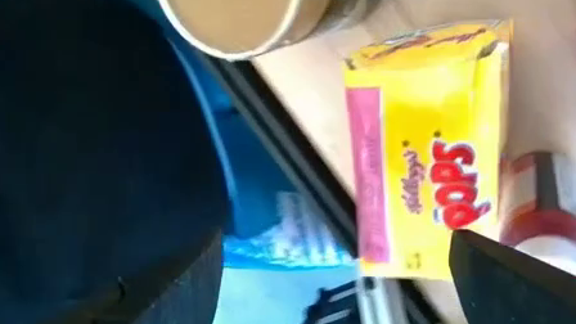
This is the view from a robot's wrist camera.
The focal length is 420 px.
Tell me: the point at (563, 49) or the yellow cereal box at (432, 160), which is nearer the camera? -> It looks like the yellow cereal box at (432, 160) is nearer.
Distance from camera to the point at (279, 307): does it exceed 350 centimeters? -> No.
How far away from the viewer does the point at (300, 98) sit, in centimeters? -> Around 26.0 centimeters.
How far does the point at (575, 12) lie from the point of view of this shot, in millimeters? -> Estimated at 181 millimeters.
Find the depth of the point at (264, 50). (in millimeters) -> Approximately 138 millimeters.
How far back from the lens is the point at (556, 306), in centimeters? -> 6.6 centimeters or so.
